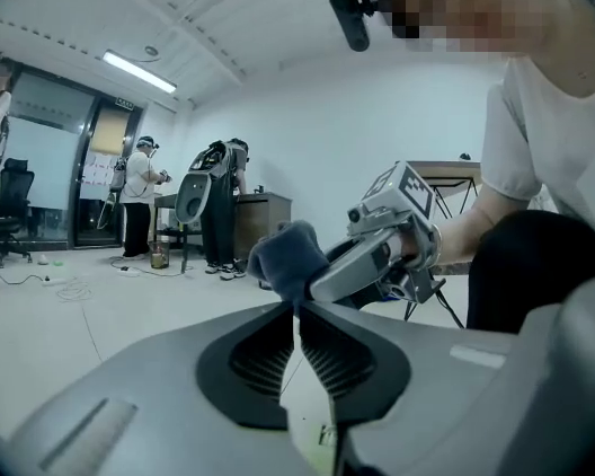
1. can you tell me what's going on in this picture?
a gripper holds a dark blue cloth in a white-walled room, with a person using another gripper device close by and two people standing at a desk in the background.
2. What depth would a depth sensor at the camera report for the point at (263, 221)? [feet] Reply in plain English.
Looks like 4.9 feet.
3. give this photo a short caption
grippers handling a dark cloth indoors
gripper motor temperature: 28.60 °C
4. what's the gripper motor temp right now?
the gripper motor is at 28.60 °C.
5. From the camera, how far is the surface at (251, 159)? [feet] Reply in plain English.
The camera is 6.8 feet from the surface at (251, 159).
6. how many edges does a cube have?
12 edges
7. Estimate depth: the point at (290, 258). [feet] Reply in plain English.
The depth is 0.5 feet.
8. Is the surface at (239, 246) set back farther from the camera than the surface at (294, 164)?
No
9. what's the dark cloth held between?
the black ridged gripper jaws
